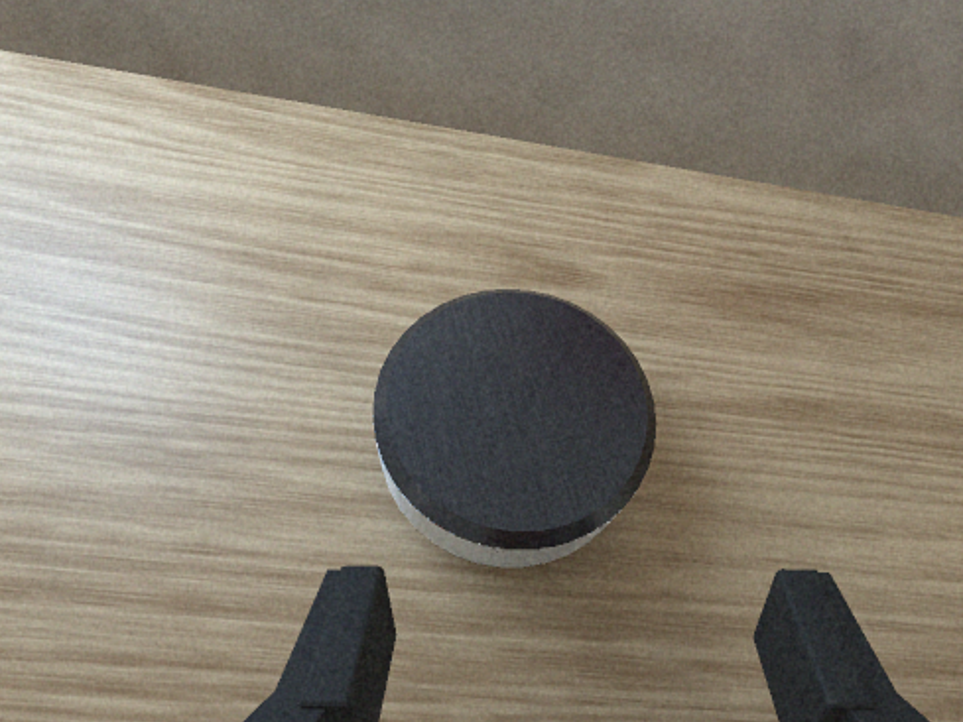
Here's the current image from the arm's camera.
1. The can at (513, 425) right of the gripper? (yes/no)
No.
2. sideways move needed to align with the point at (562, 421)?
Left: 0.1 cm.
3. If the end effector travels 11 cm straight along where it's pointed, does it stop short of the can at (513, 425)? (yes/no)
No.
